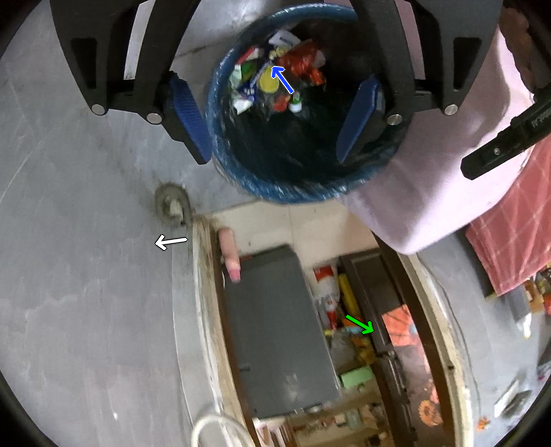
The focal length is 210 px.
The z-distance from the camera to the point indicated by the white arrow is 0.622 metres.
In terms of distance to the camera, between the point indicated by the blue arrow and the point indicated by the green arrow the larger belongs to the point indicated by the green arrow.
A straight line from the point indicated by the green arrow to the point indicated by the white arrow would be 1.312 metres long.
